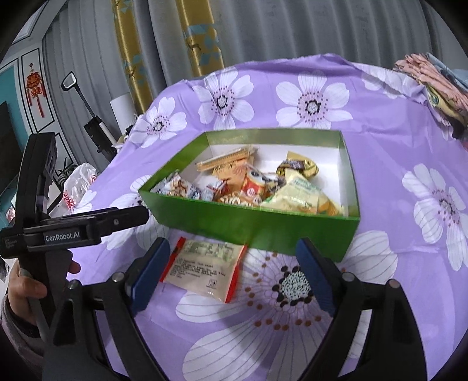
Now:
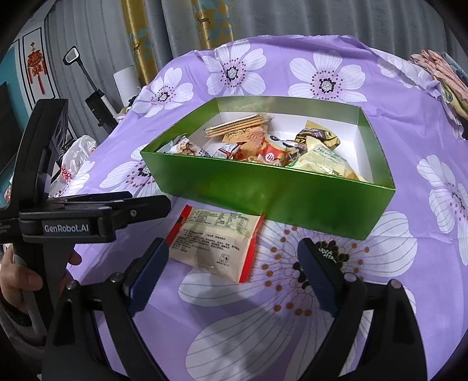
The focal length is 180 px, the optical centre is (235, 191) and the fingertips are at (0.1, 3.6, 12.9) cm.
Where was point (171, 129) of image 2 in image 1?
[165, 167]
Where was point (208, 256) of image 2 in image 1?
[199, 281]
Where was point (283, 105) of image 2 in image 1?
[267, 136]
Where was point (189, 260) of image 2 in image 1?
[184, 285]
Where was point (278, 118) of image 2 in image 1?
[263, 148]
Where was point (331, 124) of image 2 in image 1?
[312, 151]
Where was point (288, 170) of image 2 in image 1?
[260, 210]
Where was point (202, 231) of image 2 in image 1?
[194, 261]
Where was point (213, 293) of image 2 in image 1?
[204, 312]
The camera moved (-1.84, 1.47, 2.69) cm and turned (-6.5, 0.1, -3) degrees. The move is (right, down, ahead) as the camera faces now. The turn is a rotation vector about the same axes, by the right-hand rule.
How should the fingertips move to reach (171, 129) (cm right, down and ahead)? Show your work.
Match in image 1: (165, 167)
Lens distortion: too large to triangulate
Depth ≈ 23.8 cm
Right of the camera ≈ -9.2 cm
Down from the camera ≈ -8.9 cm
Offset = (right, down, depth) − fingertips = (-9.2, -8.9, 23.8) − (0.1, 3.6, 12.9) = (-9.3, -12.5, 10.9) cm
Between the fingers? no
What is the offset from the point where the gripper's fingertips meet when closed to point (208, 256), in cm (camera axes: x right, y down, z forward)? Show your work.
Match in image 1: (199, 281)
Lens distortion: too large to triangulate
Depth ≈ 15.0 cm
Right of the camera ≈ -2.3 cm
Down from the camera ≈ 5.7 cm
Offset = (right, down, depth) − fingertips = (-2.3, 5.7, 15.0) − (0.1, 3.6, 12.9) = (-2.4, 2.1, 2.1) cm
Between the fingers? no
